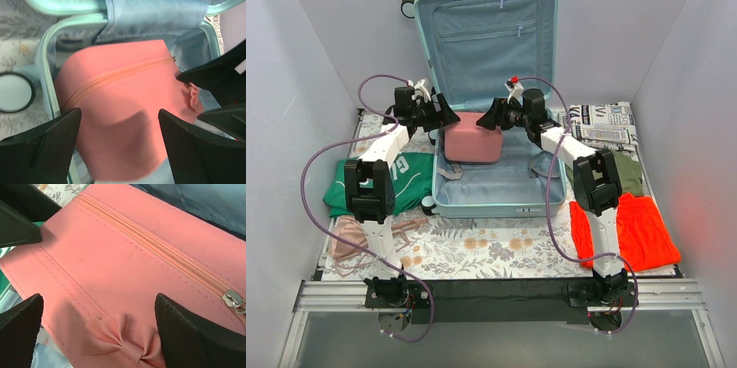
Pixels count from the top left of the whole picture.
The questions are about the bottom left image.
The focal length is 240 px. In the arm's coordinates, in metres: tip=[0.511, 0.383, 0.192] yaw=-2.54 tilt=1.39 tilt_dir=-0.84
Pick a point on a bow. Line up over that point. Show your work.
Bow: at (125, 342)
Spot straight below the gripper: (111, 304)
Offset right in the picture: about 0.010 m
Offset up in the picture: about -0.025 m
Picture right, in the arm's axes = (cos(yaw), sin(yaw)) = (cos(-2.54), sin(-2.54)) = (-0.824, -0.566)
Picture up, in the arm's axes = (-sin(yaw), cos(yaw)) = (0.566, -0.824)
Move = offset right * picture right + offset up * picture up = 0.010 * (-0.824, -0.566) + (-0.025) * (0.566, -0.824) = (-0.022, 0.015) m
New position = tip + move = (0.511, 0.383) + (-0.022, 0.015) = (0.489, 0.398) m
Length of the move = sqrt((-0.022)^2 + 0.015^2) = 0.027 m
Lined up before the move (within 0.02 m)? 0.027 >= 0.02, so no
